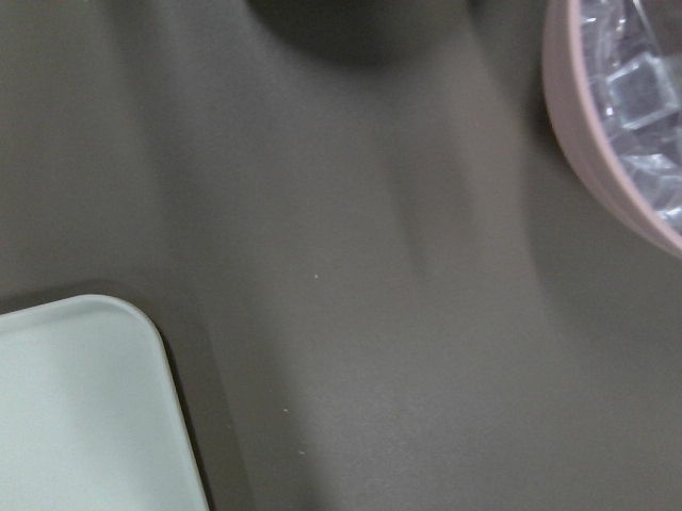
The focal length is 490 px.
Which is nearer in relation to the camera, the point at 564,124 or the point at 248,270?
the point at 564,124

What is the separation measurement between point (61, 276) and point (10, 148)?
7.1cm

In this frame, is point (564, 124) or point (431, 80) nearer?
point (564, 124)

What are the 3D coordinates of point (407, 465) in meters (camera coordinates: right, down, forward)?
(0.036, 0.117, 0.272)

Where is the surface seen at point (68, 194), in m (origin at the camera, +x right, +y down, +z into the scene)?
(-0.144, -0.031, 0.259)

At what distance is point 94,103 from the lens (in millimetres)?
255

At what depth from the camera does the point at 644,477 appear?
10.81 inches

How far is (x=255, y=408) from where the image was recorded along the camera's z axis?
269 mm

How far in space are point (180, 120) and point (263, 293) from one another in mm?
100

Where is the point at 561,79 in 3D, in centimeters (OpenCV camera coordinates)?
(8.2, -6.5, 18.4)

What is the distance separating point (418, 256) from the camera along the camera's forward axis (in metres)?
0.263

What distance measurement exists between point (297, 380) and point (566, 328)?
0.149 meters

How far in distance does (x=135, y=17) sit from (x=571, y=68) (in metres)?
0.211

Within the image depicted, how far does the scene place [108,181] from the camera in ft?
0.848

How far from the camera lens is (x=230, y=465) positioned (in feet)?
0.892

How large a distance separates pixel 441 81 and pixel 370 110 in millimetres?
40

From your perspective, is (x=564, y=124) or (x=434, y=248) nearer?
(x=564, y=124)

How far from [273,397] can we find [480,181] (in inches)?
6.34

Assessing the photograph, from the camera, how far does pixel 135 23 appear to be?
0.252 meters

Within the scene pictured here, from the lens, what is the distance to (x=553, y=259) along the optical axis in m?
0.265

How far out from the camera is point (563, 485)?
0.900 feet
